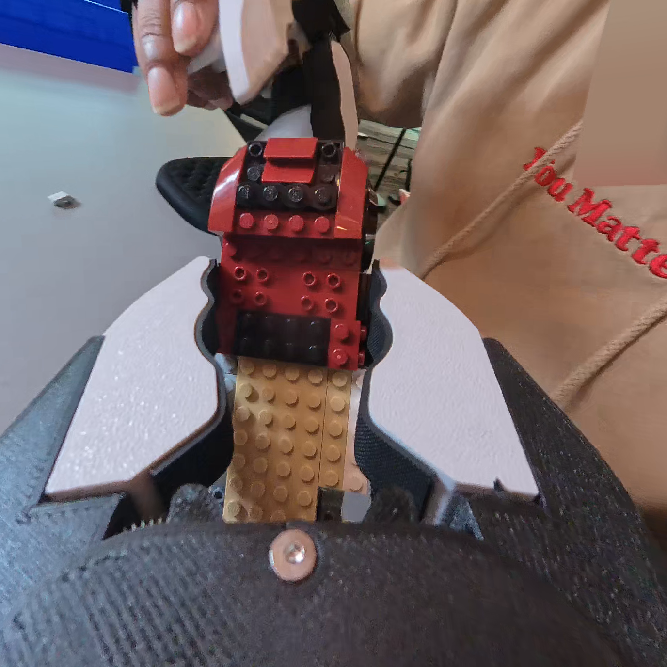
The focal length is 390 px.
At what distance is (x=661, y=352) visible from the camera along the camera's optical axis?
0.723 ft

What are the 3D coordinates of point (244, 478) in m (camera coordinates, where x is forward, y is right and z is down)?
(0.132, -0.031, 0.046)

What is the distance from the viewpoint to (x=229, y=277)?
127 mm

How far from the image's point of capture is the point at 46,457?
0.063 m

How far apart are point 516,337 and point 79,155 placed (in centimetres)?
41.1

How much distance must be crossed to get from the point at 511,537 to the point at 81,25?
0.783 metres

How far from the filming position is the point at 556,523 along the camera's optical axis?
6.5 centimetres

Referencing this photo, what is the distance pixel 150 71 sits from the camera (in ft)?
0.455

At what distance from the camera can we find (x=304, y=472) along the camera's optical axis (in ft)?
0.428

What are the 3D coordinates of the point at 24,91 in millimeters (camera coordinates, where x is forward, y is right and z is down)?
(383, -356, -278)

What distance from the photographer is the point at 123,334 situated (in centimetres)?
8.8

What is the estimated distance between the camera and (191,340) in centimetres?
8.8

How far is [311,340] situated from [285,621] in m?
0.085

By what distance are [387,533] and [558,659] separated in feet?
0.066

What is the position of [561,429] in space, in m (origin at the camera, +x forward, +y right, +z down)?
(0.078, 0.040, 0.016)

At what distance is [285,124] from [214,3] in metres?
0.064

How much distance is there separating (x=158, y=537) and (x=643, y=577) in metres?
0.064

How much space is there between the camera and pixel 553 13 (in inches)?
9.62
